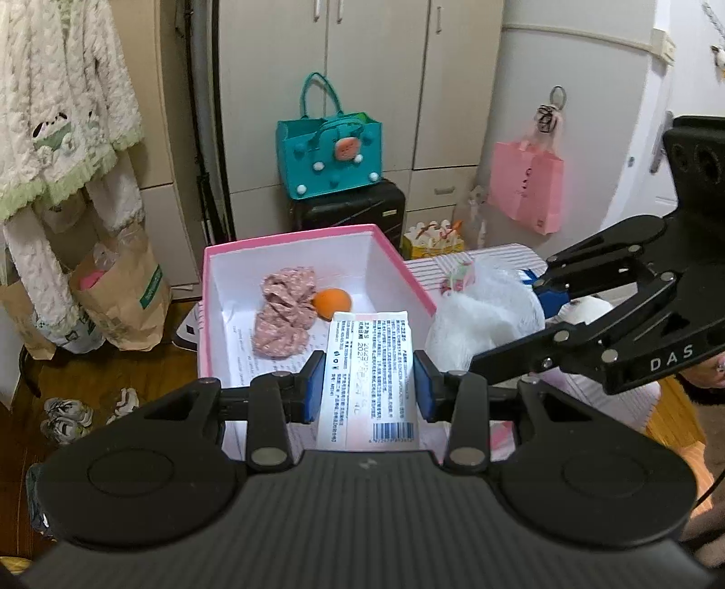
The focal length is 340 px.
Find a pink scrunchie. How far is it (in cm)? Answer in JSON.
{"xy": [283, 325], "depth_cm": 35.2}
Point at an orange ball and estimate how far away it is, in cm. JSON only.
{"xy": [331, 302], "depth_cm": 41.3}
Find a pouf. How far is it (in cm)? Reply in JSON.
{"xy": [485, 317], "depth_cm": 15.3}
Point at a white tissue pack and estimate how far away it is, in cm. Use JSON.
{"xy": [370, 375], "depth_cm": 14.5}
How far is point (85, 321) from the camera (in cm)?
81.4
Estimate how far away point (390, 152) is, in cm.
117.3
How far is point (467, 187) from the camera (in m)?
1.42
